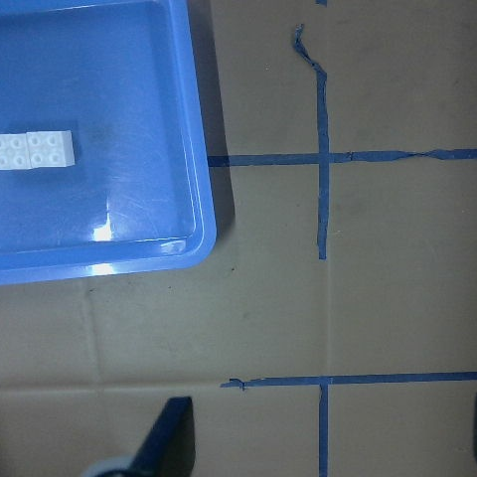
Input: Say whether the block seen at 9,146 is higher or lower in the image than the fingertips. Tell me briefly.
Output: In the image, the block seen at 9,146 appears higher than the fingertips.
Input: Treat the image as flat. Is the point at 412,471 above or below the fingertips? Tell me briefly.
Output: In the image, the point at 412,471 is below the fingertips.
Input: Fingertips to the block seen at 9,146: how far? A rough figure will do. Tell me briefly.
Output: About 40 centimetres from the block seen at 9,146.
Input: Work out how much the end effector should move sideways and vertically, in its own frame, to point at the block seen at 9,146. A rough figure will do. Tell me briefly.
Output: Shift 27 centimetres left and 11 centimetres up.
